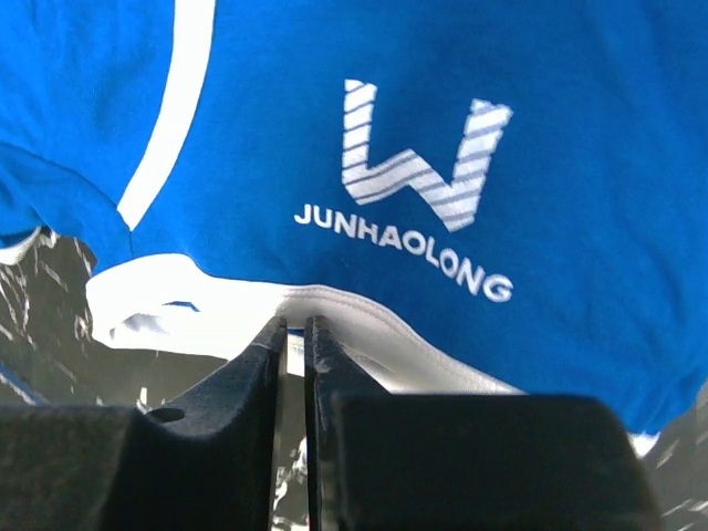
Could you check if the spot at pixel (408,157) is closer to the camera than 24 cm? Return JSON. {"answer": true}
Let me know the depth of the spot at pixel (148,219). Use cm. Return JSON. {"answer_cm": 15.0}
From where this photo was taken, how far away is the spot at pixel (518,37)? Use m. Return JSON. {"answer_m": 0.088}
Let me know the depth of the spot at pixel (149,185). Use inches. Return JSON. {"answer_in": 5.6}
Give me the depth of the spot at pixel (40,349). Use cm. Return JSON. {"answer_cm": 25.4}
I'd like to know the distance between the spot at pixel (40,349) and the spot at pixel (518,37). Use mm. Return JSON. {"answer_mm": 278}
